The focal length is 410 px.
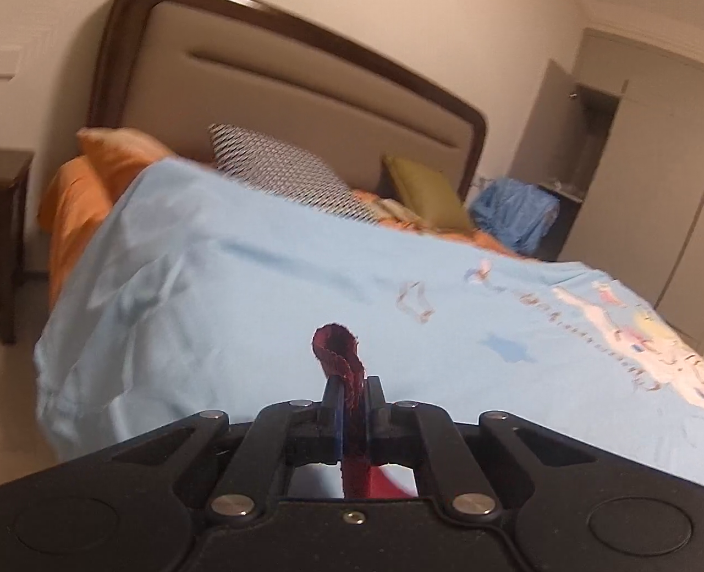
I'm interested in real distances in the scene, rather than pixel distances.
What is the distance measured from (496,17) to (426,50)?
0.633 metres

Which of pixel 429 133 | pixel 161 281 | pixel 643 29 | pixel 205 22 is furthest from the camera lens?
pixel 643 29

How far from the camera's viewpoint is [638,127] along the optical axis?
7.393ft

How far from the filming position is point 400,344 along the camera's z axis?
491mm

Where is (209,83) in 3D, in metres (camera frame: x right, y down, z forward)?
(-0.438, -0.621, 1.103)

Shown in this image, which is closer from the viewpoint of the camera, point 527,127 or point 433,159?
point 433,159

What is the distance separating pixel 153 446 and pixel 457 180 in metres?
2.111

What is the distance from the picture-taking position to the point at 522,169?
2742 millimetres

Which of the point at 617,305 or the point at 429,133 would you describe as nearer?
the point at 617,305

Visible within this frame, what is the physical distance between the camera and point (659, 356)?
96.5 centimetres

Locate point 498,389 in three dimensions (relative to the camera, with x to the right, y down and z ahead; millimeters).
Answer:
(193, 136, 509)

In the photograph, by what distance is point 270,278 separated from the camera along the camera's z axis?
392 millimetres

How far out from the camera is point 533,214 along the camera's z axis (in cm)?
243.3

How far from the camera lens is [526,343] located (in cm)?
69.8

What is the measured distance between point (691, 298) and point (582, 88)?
1.788 meters

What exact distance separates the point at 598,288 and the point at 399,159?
0.938 metres

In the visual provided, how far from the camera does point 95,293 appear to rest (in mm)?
378

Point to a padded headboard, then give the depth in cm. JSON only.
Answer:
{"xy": [293, 94], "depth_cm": 129.5}
